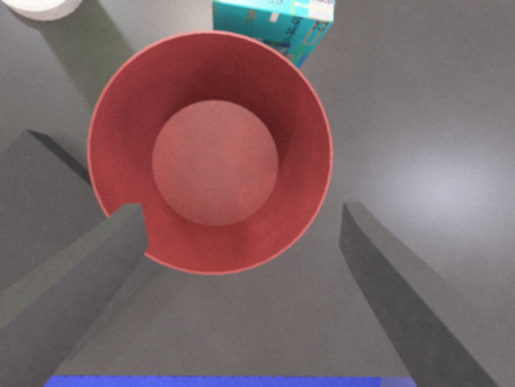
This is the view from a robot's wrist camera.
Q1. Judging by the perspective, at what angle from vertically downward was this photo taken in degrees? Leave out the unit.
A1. 8

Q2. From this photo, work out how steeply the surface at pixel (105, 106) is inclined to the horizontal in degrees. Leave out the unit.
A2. 87

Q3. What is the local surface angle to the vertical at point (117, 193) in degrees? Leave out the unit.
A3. 6

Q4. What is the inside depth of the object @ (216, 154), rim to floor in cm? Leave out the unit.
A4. 11.4

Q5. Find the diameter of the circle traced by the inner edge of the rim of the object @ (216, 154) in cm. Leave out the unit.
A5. 17.3

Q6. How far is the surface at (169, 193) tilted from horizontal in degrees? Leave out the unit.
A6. 0

